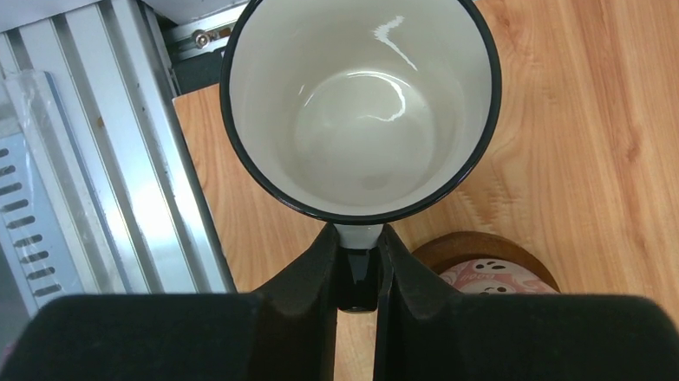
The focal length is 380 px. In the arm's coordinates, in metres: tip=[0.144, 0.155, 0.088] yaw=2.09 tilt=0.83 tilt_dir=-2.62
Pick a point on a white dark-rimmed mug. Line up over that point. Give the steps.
White dark-rimmed mug: pixel (362, 76)
Going straight down, the gripper lands at: (363, 231)
Error right in the picture ≈ -0.001 m
Error up in the picture ≈ 0.061 m
Picture right, in the arm's axes = (cos(yaw), sin(yaw)) = (cos(2.09), sin(2.09)) = (-0.496, 0.868)
Picture up, in the arm's axes = (-sin(yaw), cos(yaw)) = (-0.868, -0.496)
Move = error right × picture right + error up × picture up = -0.001 × (-0.496, 0.868) + 0.061 × (-0.868, -0.496) = (-0.052, -0.031) m
New position = tip + move = (0.144, 0.155) + (-0.052, -0.031) = (0.092, 0.124) m
Length of the move = √((-0.052)² + (-0.031)²) = 0.061 m
Lined up before moving (within 0.02 m)? 0.061 ≥ 0.02, so no
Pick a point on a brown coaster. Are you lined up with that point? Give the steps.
Brown coaster: pixel (461, 246)
Going straight down, the gripper lands at: (363, 231)
Error right in the picture ≈ 0.056 m
Error up in the picture ≈ -0.019 m
Picture right, in the arm's axes = (cos(yaw), sin(yaw)) = (cos(2.09), sin(2.09)) = (-0.496, 0.868)
Picture up, in the arm's axes = (-sin(yaw), cos(yaw)) = (-0.868, -0.496)
Move = error right × picture right + error up × picture up = 0.056 × (-0.496, 0.868) + (-0.019) × (-0.868, -0.496) = (-0.011, 0.058) m
New position = tip + move = (0.144, 0.155) + (-0.011, 0.058) = (0.133, 0.213) m
Length of the move = √((-0.011)² + 0.058²) = 0.059 m
Lined up (within 0.02 m)? 0.059 ≥ 0.02, so no
